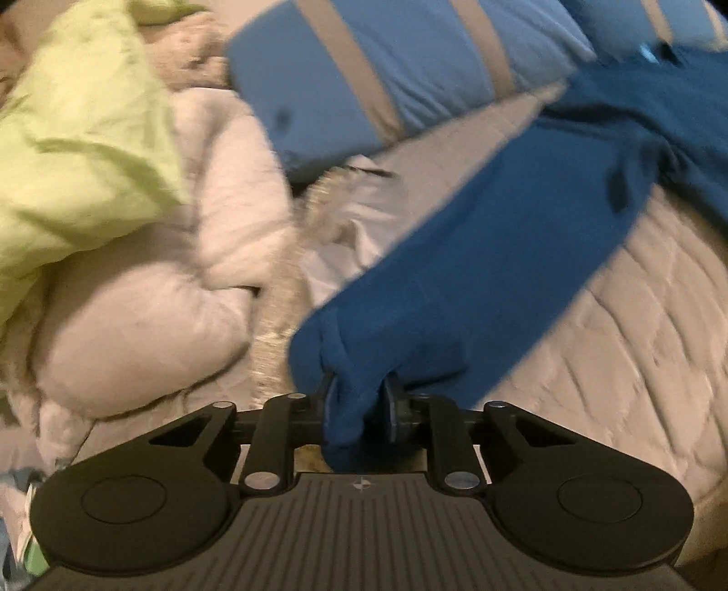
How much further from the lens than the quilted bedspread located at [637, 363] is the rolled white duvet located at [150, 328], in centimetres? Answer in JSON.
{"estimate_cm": 12.3}
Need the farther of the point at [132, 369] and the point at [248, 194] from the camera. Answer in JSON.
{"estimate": "point at [248, 194]"}
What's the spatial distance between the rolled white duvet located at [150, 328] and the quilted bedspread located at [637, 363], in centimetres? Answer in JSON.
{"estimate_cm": 33.3}
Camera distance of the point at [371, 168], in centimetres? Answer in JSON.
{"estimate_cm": 44.4}
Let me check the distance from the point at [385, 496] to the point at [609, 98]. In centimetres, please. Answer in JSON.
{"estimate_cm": 40.5}
